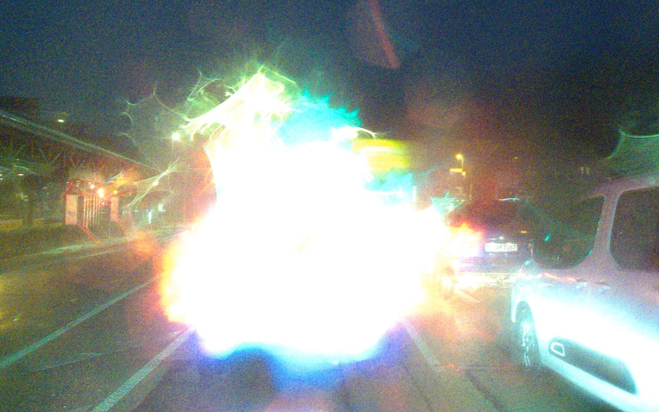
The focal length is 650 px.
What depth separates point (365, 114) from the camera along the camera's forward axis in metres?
49.5

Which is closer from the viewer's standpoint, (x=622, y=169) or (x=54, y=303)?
(x=622, y=169)

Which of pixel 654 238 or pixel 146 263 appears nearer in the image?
pixel 654 238

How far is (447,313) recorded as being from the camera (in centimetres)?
1027

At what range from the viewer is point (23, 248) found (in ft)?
70.0

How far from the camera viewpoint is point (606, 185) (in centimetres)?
492

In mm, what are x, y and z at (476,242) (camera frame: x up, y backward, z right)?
(-572, -10641, 2424)

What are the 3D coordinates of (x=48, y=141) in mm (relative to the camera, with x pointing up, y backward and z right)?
(3029, -32220, -13902)

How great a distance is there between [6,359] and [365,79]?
44268 mm

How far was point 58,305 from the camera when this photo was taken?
1024 centimetres

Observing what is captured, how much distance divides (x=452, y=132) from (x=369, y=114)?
6.39m

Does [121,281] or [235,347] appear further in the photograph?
[121,281]

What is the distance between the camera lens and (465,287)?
1063cm

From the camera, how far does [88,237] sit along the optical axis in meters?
29.1

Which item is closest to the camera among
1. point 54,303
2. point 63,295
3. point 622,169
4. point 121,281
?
point 622,169

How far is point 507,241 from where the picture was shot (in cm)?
1060

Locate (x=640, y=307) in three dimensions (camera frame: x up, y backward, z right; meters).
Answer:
(-0.60, -4.01, 1.93)

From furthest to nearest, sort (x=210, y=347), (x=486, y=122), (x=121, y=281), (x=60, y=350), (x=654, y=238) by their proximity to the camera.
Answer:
(x=486, y=122), (x=121, y=281), (x=60, y=350), (x=210, y=347), (x=654, y=238)

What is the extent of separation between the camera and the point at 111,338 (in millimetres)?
7615

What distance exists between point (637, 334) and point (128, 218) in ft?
136

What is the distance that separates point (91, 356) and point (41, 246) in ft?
58.4

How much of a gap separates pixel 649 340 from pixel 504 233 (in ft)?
22.3

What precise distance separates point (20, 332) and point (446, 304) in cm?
631
